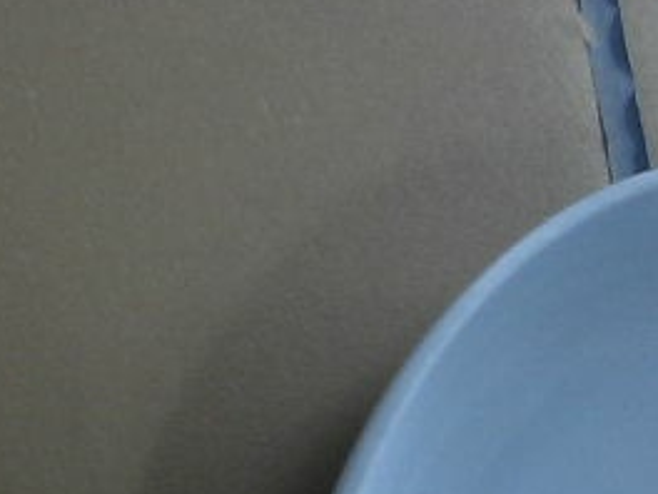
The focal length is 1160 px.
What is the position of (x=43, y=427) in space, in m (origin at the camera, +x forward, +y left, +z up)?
(0.169, 0.042, -0.027)

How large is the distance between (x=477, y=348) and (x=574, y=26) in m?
0.078

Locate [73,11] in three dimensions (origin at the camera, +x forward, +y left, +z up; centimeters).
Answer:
(18.4, 4.1, 3.8)

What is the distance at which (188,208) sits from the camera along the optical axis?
18.6cm

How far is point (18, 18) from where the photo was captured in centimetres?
17.9

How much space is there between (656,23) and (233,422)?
4.84 inches

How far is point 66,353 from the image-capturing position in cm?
17.2

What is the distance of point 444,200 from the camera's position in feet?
0.682

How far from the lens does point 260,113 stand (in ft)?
0.640

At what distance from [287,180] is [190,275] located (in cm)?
2.4

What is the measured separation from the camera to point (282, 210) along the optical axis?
19.3 centimetres

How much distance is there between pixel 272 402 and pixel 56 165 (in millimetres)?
51

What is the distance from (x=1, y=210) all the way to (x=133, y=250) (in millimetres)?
22

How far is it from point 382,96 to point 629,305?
0.055 metres

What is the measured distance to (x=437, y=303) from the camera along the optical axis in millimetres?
203

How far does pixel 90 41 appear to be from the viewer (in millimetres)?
184

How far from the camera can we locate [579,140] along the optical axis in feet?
0.736

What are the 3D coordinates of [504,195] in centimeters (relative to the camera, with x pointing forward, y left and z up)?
(21.4, -3.1, 0.9)
